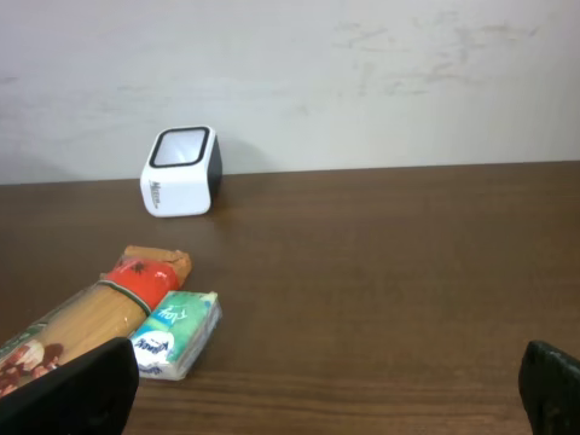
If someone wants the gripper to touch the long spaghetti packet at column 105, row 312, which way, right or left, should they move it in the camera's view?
left
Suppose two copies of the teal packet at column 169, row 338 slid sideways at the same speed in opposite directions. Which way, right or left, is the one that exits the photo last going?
right
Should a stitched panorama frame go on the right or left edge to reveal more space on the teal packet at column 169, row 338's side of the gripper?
left
